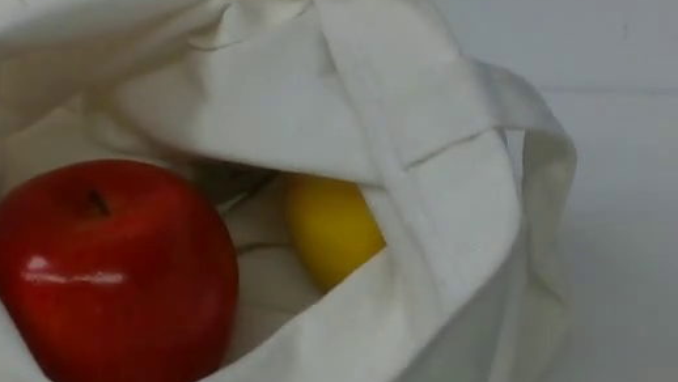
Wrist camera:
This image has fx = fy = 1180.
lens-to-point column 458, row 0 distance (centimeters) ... 57
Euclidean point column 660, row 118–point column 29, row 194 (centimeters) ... 32
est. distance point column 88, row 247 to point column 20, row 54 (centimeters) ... 6
